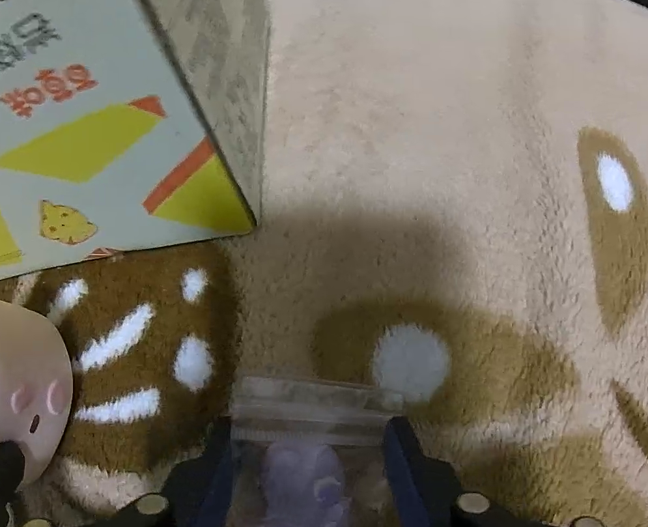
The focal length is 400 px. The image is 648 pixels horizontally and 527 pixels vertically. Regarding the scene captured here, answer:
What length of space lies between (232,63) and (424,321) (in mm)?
104

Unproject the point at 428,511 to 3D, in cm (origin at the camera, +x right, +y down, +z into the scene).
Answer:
(2.2, 5.1, 7.0)

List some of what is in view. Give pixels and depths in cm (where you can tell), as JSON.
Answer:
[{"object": "clear bag", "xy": [314, 414]}, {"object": "rug", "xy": [445, 121], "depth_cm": 15.8}, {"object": "purple toy", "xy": [305, 499], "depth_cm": 10.1}, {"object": "box", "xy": [41, 141], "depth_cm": 8.0}]

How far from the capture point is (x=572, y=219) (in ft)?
0.446

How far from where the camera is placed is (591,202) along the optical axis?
0.452 feet

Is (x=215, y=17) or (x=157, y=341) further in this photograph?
(x=157, y=341)

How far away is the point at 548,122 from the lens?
15.5cm

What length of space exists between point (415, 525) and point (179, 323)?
103 millimetres

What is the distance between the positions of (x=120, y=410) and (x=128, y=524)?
7.7 centimetres

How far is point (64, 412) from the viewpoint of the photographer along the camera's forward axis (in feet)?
0.402

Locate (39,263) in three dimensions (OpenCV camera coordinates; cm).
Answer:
(-11.7, -0.5, 13.7)

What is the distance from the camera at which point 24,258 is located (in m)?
0.131

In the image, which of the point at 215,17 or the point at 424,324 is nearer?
the point at 215,17

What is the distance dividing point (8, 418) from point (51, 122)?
3.58 inches

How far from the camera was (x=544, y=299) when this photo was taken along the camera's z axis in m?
0.127

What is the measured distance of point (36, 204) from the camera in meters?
0.102

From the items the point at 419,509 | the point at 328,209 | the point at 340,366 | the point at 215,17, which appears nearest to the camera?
the point at 419,509

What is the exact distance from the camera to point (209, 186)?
11.1cm
